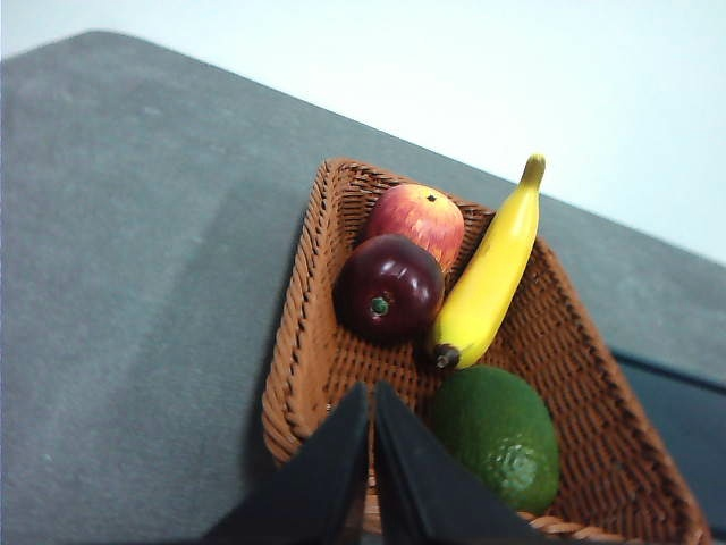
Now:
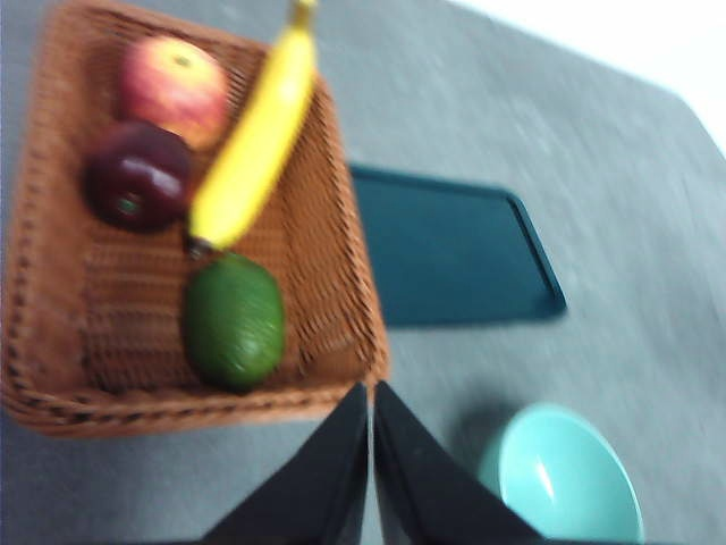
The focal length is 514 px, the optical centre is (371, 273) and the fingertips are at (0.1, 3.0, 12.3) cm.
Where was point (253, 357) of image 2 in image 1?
[533, 471]
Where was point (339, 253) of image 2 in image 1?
[594, 389]
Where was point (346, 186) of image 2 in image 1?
[588, 323]
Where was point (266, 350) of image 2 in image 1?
[545, 467]
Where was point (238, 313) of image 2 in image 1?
[511, 416]
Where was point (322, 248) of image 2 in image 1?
[569, 385]
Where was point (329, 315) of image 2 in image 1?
[593, 463]
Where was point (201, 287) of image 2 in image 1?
[457, 388]
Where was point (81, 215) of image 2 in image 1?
[330, 318]
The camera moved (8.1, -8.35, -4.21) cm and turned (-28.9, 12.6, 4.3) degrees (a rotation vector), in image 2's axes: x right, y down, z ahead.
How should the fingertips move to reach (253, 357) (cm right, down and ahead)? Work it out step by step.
Match in image 1: (533, 471)
Lens distortion: small
With the camera's turn undone = (533, 471) rotated by (28.9, -12.6, -4.3) degrees = (411, 192)
Parallax in y = 192 - 357 = -165 px
Pixels from centre = 192 - 273 = -81 px
Depth = (focal length * move down - pixels from centre * move ahead) / parallax = (514 * (-8.35) - (-81) * (-4.21)) / (-165) = (-4291.9 - 341.01) / (-165) = -4632.91 / (-165) = 28.1 cm
Right of the camera = (x - centre x) * depth / focal length = (253 - 371) * 28.1 / 514 = -6.5 cm
Down from the camera = (y - centre y) * depth / focal length = (357 - 273) * 28.1 / 514 = 4.6 cm
From the fingertips = (right, down, depth) - fingertips = (-6.5, 4.6, 28.1) - (0.1, 3.0, 12.3) = (-6.6, 1.6, 15.8) cm
Between the fingers? no
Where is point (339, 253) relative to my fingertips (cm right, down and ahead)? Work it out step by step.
Match in image 1: (594, 389)
Lens distortion: small
With the camera's turn undone = (594, 389) rotated by (28.9, -12.6, -4.3) degrees = (469, 112)
Parallax in y = 112 - 253 = -141 px
Pixels from centre = 112 - 273 = -161 px
Depth = (focal length * move down - pixels from centre * move ahead) / parallax = (514 * (-8.35) - (-161) * (-4.21)) / (-141) = (-4291.9 - 677.81) / (-141) = -4969.71 / (-141) = 35.2 cm
Right of the camera = (x - centre x) * depth / focal length = (339 - 371) * 35.2 / 514 = -2.2 cm
Down from the camera = (y - centre y) * depth / focal length = (253 - 273) * 35.2 / 514 = -1.4 cm
From the fingertips = (right, down, depth) - fingertips = (-2.2, -1.4, 35.2) - (0.1, 3.0, 12.3) = (-2.3, -4.4, 22.9) cm
Between the fingers? no
